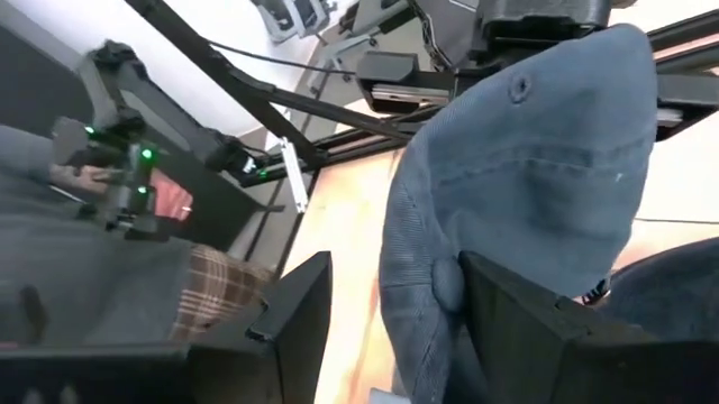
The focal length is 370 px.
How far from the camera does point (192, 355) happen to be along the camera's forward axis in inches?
1.35

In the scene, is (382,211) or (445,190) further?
(382,211)

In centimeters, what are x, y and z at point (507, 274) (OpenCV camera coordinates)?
(3.3, 1.7, 8.6)

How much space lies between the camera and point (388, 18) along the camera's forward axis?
0.888 meters

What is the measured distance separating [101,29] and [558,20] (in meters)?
3.222

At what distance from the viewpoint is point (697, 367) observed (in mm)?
38

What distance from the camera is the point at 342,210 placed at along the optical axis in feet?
2.190

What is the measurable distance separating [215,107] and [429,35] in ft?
9.930

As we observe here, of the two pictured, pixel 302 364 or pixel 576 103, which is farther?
pixel 576 103

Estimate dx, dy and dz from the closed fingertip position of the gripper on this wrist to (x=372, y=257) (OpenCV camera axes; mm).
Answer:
(-1, 67, 449)

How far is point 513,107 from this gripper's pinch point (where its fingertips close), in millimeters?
59

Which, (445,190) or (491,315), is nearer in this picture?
(491,315)

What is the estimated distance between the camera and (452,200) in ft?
0.391

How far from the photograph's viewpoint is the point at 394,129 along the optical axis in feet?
2.088

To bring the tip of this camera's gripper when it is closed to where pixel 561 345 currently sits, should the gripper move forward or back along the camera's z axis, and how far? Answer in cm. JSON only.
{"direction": "back", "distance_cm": 5.1}

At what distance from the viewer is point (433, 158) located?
4.52 inches

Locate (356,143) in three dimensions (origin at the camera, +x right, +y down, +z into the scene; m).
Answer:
(-0.020, -0.119, 0.740)

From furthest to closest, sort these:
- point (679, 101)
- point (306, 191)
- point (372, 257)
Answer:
point (306, 191) → point (372, 257) → point (679, 101)

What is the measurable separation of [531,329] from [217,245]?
251.8 cm

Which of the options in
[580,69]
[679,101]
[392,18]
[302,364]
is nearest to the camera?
[302,364]

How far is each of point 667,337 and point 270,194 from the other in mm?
2593

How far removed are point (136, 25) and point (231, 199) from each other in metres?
1.478

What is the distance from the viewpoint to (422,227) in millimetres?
108

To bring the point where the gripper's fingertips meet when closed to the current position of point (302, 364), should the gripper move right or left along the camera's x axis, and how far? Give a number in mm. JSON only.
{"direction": "left", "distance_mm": 23}

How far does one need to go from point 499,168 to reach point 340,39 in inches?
137.72

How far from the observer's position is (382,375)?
0.442 metres

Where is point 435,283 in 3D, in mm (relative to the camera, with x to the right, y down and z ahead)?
(19, 23, 102)
